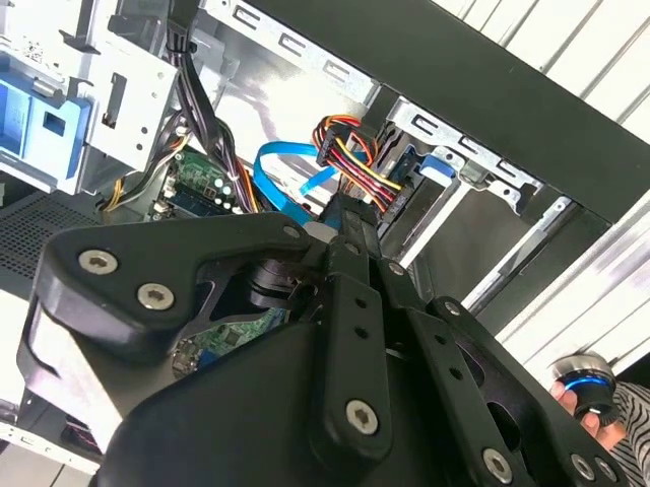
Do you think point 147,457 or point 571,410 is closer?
point 147,457

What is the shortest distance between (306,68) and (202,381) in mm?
152

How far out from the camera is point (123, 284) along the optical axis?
7.2 cm

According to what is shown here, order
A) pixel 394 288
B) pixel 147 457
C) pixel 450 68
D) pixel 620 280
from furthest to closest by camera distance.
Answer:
pixel 620 280 > pixel 450 68 > pixel 394 288 > pixel 147 457

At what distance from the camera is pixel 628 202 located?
0.19 meters

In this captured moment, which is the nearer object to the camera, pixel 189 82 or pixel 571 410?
pixel 189 82

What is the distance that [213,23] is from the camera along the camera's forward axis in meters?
0.29

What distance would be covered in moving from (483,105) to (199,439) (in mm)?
171

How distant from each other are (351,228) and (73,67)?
159mm

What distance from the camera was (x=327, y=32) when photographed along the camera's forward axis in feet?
0.55

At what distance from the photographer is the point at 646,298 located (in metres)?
0.41

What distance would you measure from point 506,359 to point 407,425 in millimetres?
46

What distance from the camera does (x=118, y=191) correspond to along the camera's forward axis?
368mm

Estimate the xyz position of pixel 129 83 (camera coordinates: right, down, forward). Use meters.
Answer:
(-0.096, -0.078, 0.197)

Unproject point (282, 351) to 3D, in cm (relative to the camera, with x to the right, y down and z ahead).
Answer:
(-0.8, 2.2, 8.0)

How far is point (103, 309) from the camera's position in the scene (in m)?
0.07

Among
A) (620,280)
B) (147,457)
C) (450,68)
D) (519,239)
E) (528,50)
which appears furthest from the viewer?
(620,280)

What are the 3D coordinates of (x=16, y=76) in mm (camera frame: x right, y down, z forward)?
(-154, -82, 200)

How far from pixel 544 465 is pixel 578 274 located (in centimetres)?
38.3

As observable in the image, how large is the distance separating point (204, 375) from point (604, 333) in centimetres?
49.6

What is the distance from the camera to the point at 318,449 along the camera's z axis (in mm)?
62

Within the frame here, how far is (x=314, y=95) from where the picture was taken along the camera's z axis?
1.144 feet

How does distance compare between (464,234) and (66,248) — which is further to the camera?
(464,234)
